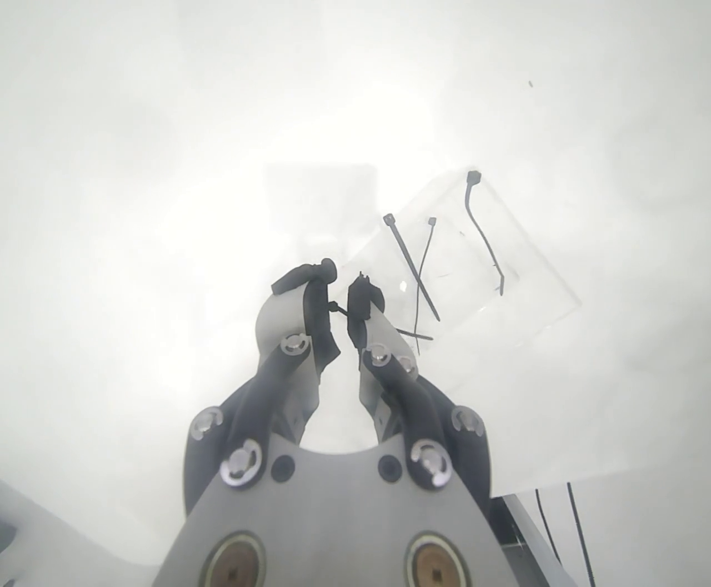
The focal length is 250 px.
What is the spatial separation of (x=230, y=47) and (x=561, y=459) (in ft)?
1.305

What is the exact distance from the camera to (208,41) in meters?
0.130

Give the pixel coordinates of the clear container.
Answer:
(547, 278)

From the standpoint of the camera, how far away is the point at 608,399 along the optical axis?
0.656ft

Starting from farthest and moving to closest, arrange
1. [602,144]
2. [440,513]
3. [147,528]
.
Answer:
[147,528] → [602,144] → [440,513]

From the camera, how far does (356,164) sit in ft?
0.484

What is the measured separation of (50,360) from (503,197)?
14.95 inches

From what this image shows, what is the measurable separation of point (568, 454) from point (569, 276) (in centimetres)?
17.8

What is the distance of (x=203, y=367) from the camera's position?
0.213 meters

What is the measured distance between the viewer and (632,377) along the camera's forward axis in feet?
0.627

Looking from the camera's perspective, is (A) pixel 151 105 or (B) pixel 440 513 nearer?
(B) pixel 440 513

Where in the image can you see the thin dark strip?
(336,308)

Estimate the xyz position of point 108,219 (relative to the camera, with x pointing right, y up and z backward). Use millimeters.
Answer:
(-160, 49, -169)

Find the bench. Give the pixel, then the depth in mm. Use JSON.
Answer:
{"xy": [166, 167], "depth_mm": 155}

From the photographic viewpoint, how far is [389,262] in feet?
0.553

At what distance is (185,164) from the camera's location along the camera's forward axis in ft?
0.504

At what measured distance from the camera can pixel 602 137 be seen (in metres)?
0.135

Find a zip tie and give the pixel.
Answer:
(414,335)

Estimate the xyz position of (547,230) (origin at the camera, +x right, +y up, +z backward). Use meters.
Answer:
(0.129, 0.038, -0.155)

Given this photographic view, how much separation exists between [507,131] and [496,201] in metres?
0.036

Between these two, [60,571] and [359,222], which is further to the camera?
[60,571]
